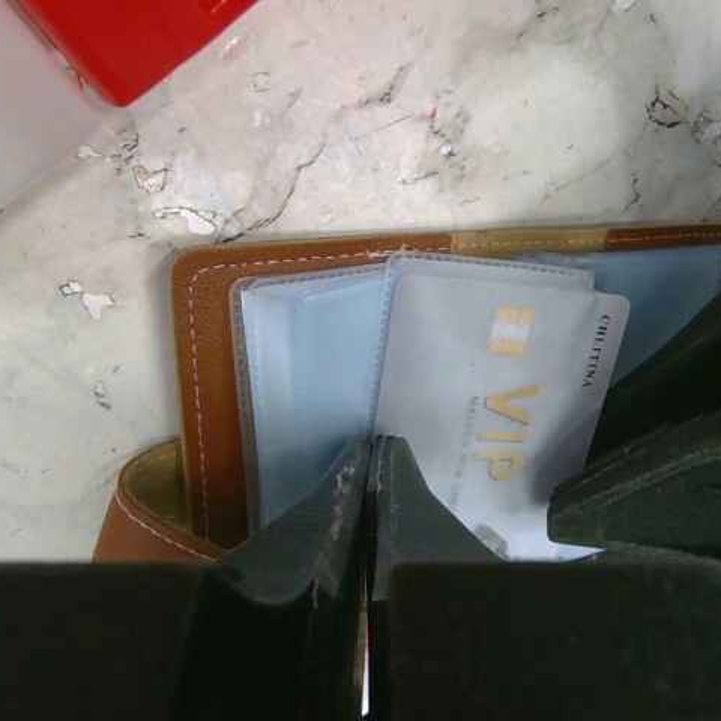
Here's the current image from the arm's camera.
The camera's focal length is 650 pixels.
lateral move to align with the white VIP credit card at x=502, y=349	2.8 centimeters right
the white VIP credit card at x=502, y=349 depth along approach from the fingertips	1.5 centimeters
